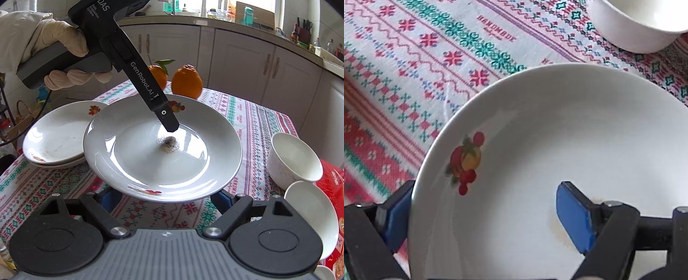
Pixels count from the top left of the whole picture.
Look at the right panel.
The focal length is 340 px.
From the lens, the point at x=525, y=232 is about 15.0 centimeters away.
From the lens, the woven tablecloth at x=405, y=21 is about 27.0 centimeters away.
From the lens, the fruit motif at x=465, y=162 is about 14.7 centimeters away.
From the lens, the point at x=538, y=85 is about 16.4 centimeters away.
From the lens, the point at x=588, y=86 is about 17.1 centimeters away.
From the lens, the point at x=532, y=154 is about 16.5 centimeters away.
